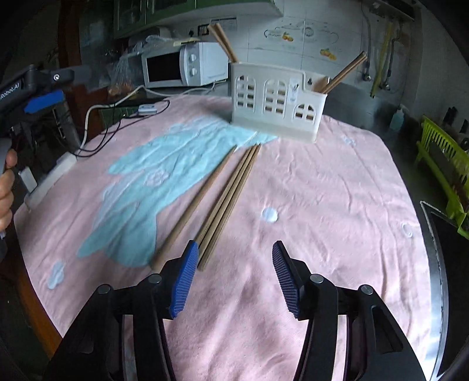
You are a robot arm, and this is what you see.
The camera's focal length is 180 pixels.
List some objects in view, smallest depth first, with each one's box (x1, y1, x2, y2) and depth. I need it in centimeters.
wooden chopstick: [198, 144, 261, 271], 16.3 cm
wooden chopstick: [194, 149, 250, 246], 18.9 cm
wooden chopstick: [199, 146, 256, 258], 23.7 cm
white plastic basket: [231, 63, 329, 142], 30.5 cm
white power strip: [137, 104, 157, 116], 43.8 cm
white microwave oven: [142, 42, 228, 88], 67.2 cm
clear plastic bag: [108, 55, 135, 96], 85.1 cm

